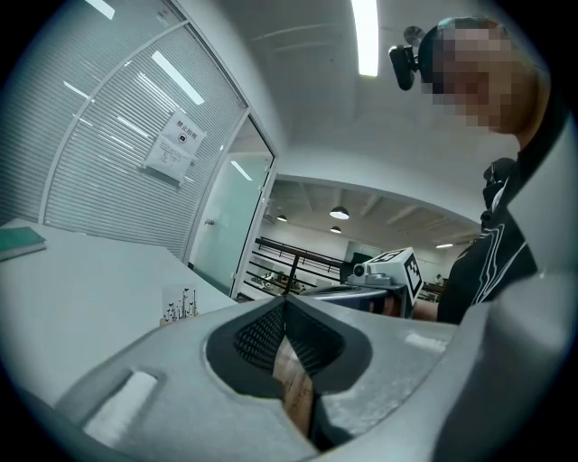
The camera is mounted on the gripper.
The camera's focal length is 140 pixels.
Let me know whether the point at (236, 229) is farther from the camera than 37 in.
Yep
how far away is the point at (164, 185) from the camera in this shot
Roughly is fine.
76 cm
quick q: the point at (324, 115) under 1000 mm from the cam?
Nope
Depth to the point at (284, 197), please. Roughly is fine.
583 cm
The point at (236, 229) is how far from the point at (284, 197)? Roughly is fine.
407 cm
